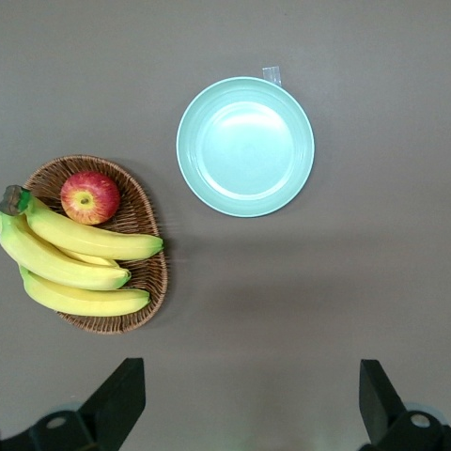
[request] Turning the photo upside down by spinning it 180 degrees, on which side would the apple appear, left or right?
[reply] right
[request] Hooking the apple and towing it rightward across the picture would take it which way, away from the centre or toward the centre?
[reply] toward the centre
